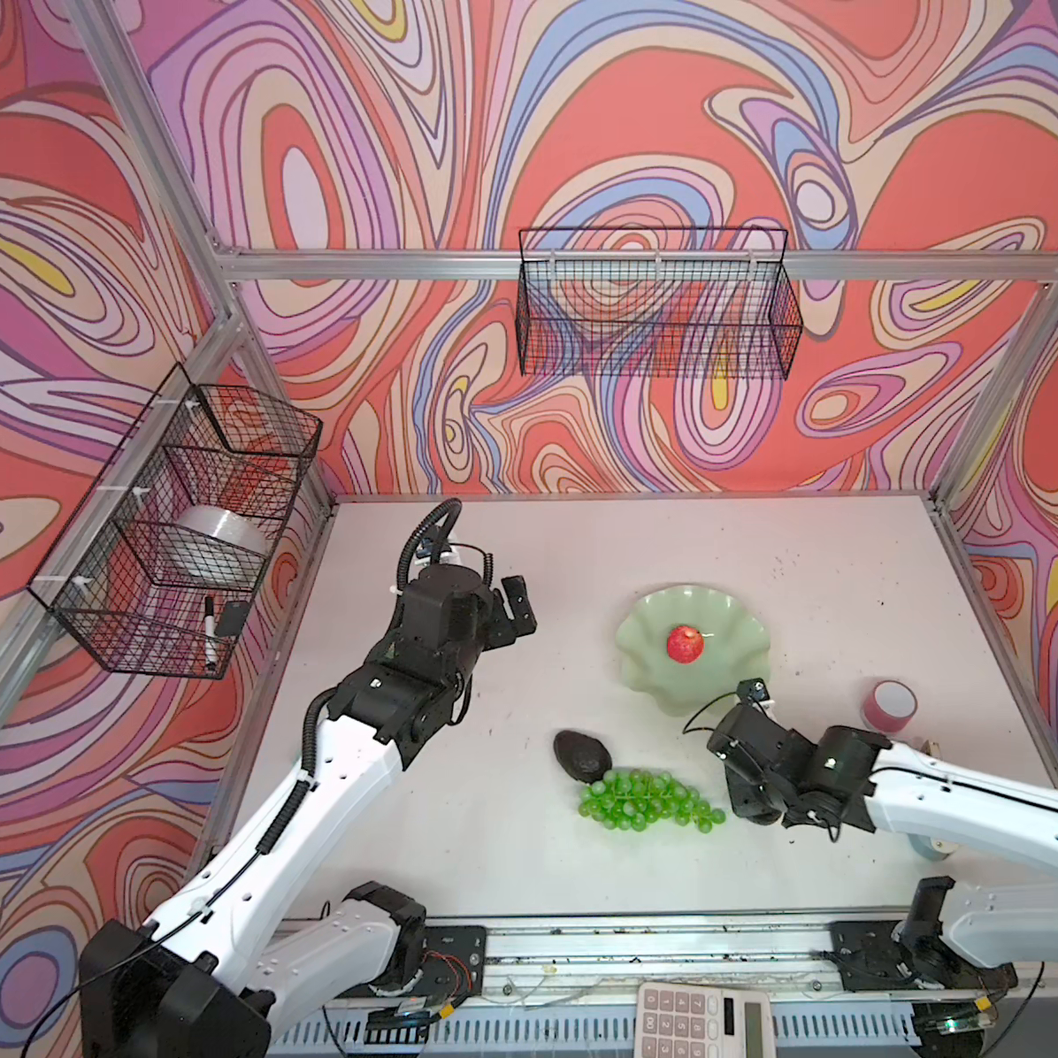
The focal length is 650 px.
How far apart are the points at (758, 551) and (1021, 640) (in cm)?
44.7
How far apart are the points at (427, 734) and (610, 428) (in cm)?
75.1
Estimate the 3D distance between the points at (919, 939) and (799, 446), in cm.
81.2
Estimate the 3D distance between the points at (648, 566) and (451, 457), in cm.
42.2
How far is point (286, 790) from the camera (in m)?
0.469
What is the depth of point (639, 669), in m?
0.968
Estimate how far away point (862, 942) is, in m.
0.758
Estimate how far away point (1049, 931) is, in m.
0.532
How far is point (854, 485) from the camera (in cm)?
128.3
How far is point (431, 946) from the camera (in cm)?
74.9
